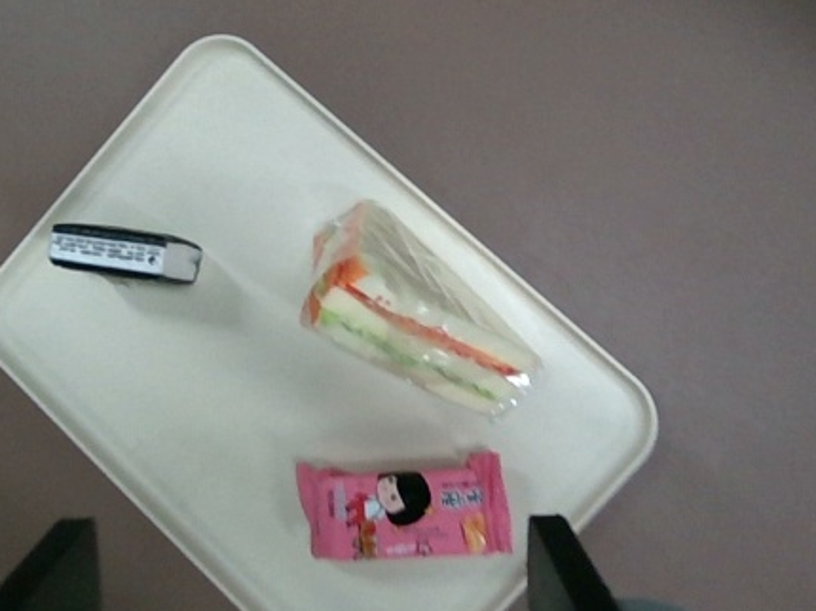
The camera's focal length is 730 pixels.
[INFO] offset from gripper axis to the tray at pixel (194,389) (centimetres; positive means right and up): (-10.1, -6.2)
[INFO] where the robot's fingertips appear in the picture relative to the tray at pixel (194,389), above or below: below
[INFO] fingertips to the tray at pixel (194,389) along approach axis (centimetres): 30.9
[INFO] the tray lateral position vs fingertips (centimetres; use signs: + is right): -10.1
